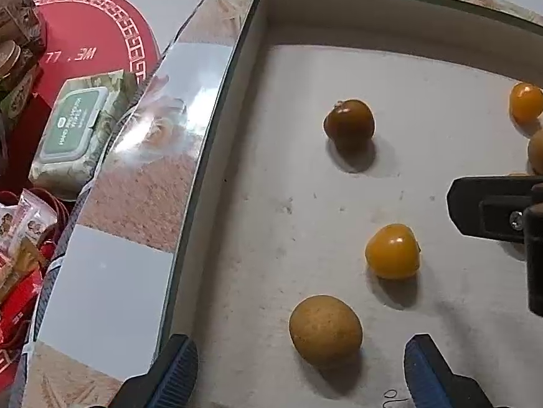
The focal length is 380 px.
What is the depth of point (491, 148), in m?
0.178
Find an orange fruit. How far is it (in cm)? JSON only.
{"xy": [526, 102], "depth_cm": 17.2}
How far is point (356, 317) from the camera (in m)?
0.134
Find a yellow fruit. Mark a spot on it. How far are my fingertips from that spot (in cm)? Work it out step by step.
Where the fingertips would meet: pixel (299, 340), depth ~ 13.1 cm
Yellow fruit: pixel (391, 251), depth ~ 14.0 cm
Ahead = object depth - fingertip depth = 14.0 - 13.1 = 0.9 cm
Right of the fingertips ~ 3.4 cm
Down from the fingertips ~ -3.1 cm
Distance = sqrt(ahead**2 + right**2 + down**2) = sqrt(0.9**2 + 3.4**2 + (-3.1)**2) = 4.7 cm
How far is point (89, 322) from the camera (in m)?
0.155
